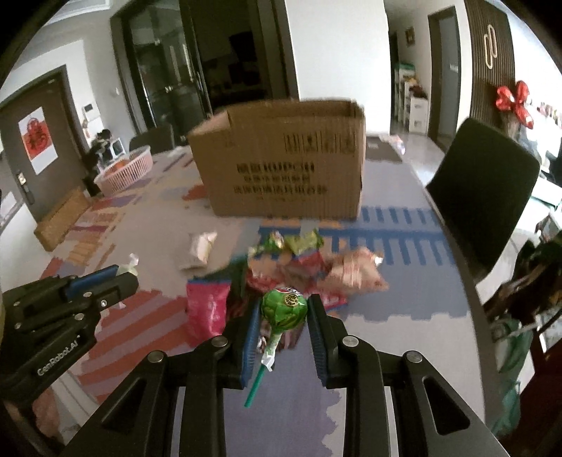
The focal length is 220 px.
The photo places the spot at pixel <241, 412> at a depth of 5.8 inches.
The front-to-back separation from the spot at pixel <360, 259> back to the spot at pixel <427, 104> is 81.1 inches.
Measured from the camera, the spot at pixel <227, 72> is 87.7 inches away.
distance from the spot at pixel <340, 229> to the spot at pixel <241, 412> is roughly 10.0 inches
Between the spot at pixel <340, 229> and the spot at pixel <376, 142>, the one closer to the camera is the spot at pixel <340, 229>.
